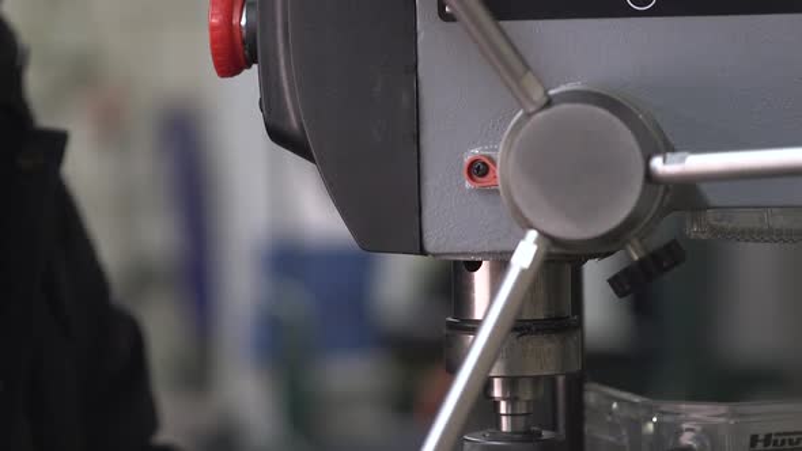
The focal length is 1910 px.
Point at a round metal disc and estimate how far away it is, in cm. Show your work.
Location: (581, 169)
Edges: (500, 162), (664, 189)
Apparent size = sqrt((664 - 500)^2 + (189 - 162)^2) = 166 px
Real size: about 7.1 cm
Depth = focal length * real size / apparent size = 1910 * 7.1 / 166 = 81.7 cm
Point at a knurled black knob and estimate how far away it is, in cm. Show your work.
Location: (647, 269)
Edges: (613, 290), (683, 249)
Apparent size = sqrt((683 - 613)^2 + (290 - 249)^2) = 81 px
Real size: about 3.6 cm
Depth = focal length * real size / apparent size = 1910 * 3.6 / 81 = 84.9 cm
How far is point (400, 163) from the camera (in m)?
0.874
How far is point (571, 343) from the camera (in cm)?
89.7
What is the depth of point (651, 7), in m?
0.856
